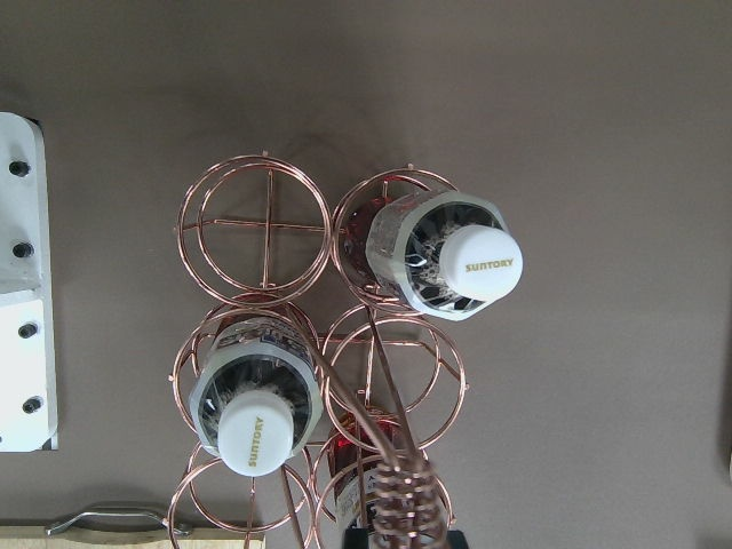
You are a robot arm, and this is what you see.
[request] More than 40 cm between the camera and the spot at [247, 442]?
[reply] no
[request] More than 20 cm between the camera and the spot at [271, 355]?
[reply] yes
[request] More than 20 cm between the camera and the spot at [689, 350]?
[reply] yes
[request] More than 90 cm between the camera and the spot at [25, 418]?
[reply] no
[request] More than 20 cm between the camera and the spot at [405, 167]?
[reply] yes
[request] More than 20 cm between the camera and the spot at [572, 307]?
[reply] yes
